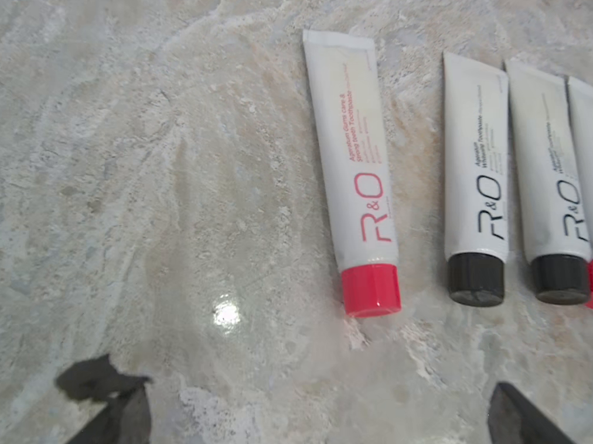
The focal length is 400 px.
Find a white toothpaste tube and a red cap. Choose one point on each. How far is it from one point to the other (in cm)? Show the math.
White toothpaste tube: at (476, 85), depth ~ 26.0 cm
Red cap: at (371, 285), depth ~ 17.8 cm
Gap across the image ~ 12.9 cm
Depth gap = 26.0 - 17.8 = 8.2 cm
Straight-line distance = sqrt(gap across the image**2 + depth gap**2) = sqrt(12.9**2 + 8.2**2) = 15.3 cm
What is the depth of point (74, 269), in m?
0.174
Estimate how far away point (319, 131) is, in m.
0.218
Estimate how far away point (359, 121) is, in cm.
22.1
